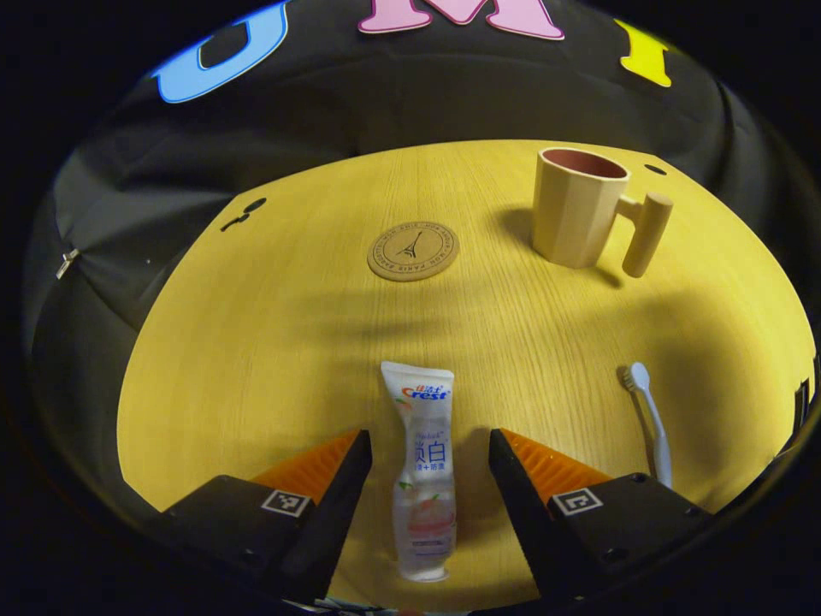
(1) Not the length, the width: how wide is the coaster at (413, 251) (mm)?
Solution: about 87 millimeters
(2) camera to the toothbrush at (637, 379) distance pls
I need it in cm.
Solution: about 14.4 centimeters
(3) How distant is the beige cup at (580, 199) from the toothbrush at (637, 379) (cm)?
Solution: about 14.9 centimeters
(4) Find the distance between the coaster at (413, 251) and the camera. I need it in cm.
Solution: about 25.7 centimeters
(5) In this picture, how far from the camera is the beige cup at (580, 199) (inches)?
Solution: about 6.2 inches
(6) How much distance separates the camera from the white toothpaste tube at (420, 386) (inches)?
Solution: about 6.4 inches
